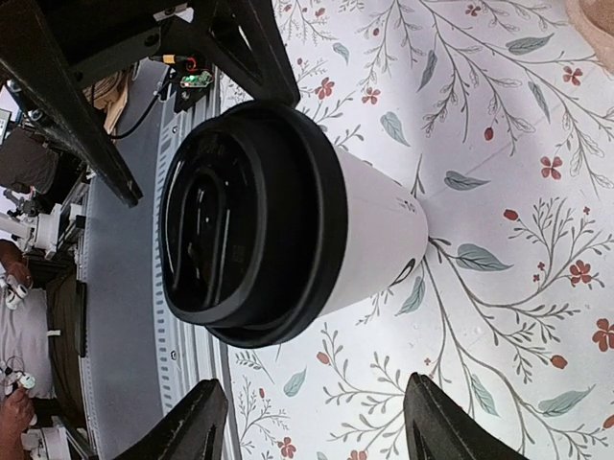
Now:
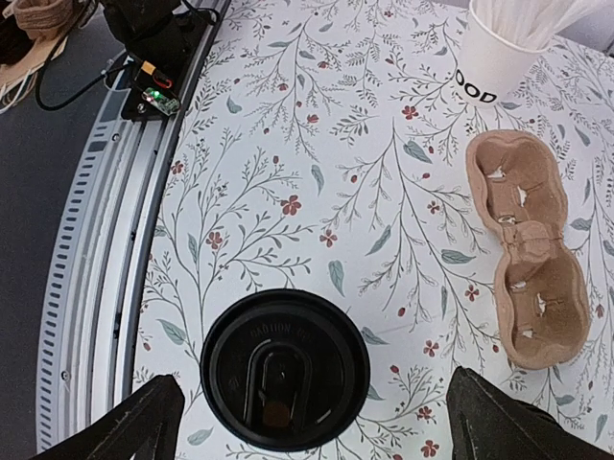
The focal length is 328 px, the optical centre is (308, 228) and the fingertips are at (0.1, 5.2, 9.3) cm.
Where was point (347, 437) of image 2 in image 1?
[472, 339]
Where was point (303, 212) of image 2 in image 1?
[338, 87]
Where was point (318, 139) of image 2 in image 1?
[330, 23]
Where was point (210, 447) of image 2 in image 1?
[307, 394]
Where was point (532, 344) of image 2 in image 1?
out of view
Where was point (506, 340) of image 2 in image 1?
out of view
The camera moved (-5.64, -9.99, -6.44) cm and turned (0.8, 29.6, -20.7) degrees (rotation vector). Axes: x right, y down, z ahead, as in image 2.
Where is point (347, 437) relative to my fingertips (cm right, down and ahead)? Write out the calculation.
In image 1: (472, 339)
Lens distortion: noticeable, but triangulation still works here
With the camera's turn undone = (472, 339) rotated by (-0.8, -29.6, 20.7) degrees = (249, 353)
Shift in x = 249 - 347 = -98 px
Pixels from centre = 249 - 308 = -59 px
Depth = (focal length * move right - pixels from centre * move ahead) / shift = (328 * (-5.64) - (-59) * (-6.44)) / (-98) = (-1849.92 - 379.96) / (-98) = -2229.88 / (-98) = 22.8 cm
Right of the camera: about 3.2 cm
Down from the camera: about 17.1 cm
From the fingertips = (right, down, depth) - fingertips = (3.2, 17.1, 22.8) - (0.1, 5.2, 9.3) = (3.1, 11.9, 13.5) cm
Between the fingers? no
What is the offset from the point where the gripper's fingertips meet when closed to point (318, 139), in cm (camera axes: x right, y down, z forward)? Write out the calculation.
In image 1: (330, 23)
Lens distortion: too large to triangulate
Estimated depth: about 31.9 cm
Right of the camera: about 1.0 cm
Down from the camera: about -8.9 cm
From the fingertips = (right, down, depth) - fingertips = (1.0, -8.9, 31.9) - (0.1, 5.2, 9.3) = (0.9, -14.1, 22.6) cm
Between the fingers? no
